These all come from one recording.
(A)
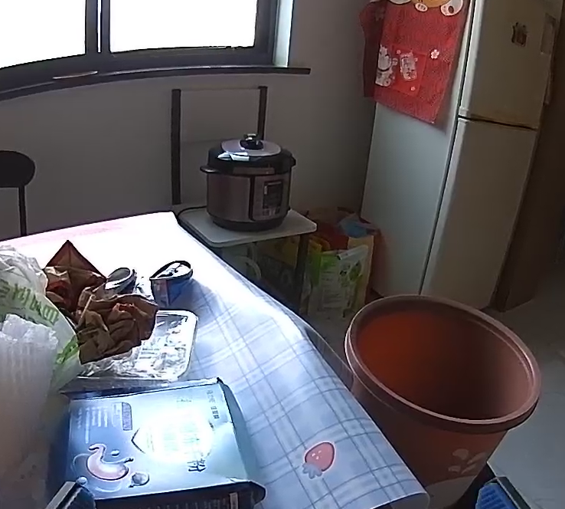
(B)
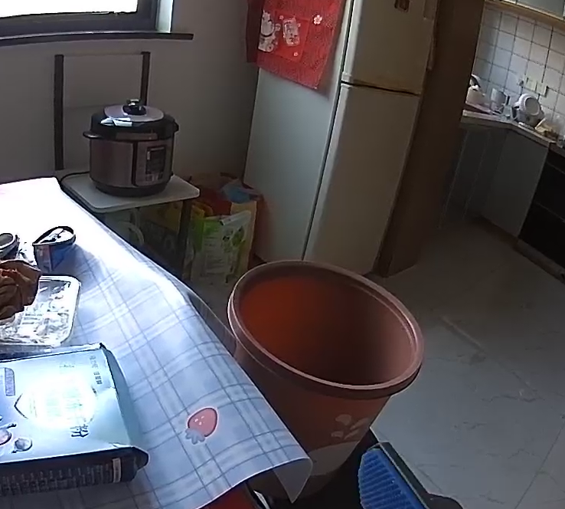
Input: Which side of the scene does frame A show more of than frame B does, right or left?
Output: left
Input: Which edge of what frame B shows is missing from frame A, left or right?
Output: right
